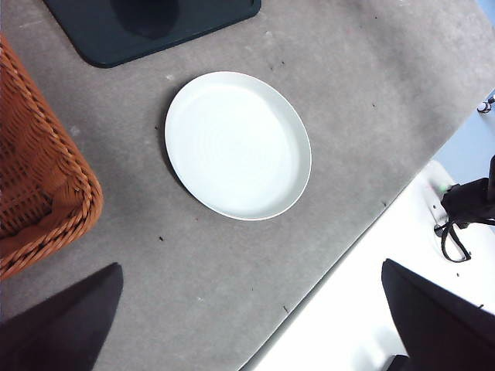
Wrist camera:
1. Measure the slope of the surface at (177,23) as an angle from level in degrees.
1
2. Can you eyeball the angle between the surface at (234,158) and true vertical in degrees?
90
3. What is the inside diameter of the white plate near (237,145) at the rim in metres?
0.17
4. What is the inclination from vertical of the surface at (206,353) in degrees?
90
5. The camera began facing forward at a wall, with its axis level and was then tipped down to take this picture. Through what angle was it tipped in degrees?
60
